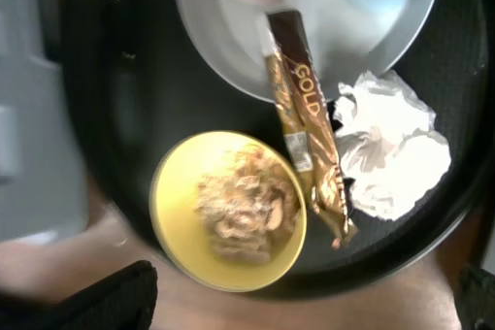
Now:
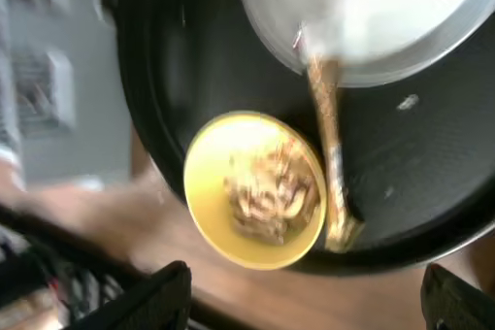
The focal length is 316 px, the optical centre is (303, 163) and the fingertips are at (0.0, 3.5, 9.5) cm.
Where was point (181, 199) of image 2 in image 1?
[147, 239]
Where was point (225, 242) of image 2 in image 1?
[205, 268]
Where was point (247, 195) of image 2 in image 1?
[222, 214]
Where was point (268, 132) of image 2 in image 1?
[235, 145]
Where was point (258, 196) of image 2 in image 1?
[234, 213]
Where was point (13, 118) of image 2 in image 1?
out of view
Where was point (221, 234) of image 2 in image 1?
[200, 260]
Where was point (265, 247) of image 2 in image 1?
[248, 268]
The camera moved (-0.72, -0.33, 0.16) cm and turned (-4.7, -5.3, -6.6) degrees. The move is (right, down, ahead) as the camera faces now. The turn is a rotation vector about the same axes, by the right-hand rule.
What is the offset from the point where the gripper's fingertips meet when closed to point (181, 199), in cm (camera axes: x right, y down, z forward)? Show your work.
In image 1: (147, 239)
Lens distortion: small
With the camera's turn undone = (147, 239) rotated by (4.7, 5.3, 6.6) degrees = (178, 194)
Parallax in y = 194 − 199 = -5 px, too small to triangulate
Estimated depth ≈ 30.2 cm
Right of the camera ≈ -11.8 cm
Down from the camera ≈ 3.5 cm
From the fingertips = (right, down, depth) − fingertips = (-11.8, 3.5, 30.2) − (0.0, 3.5, 9.5) = (-11.8, 0.0, 20.7) cm
If I closed now, would that point be between the fingertips? no
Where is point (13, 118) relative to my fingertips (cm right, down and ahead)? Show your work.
In image 1: out of view, so can't triangulate
Estimated depth ≈ 23.6 cm
Right of the camera ≈ -22.0 cm
Down from the camera ≈ -3.4 cm
From the fingertips = (right, down, depth) − fingertips = (-22.0, -3.4, 23.6) − (0.0, 3.5, 9.5) = (-22.0, -6.9, 14.1) cm
If I closed now, would that point be between the fingertips? no
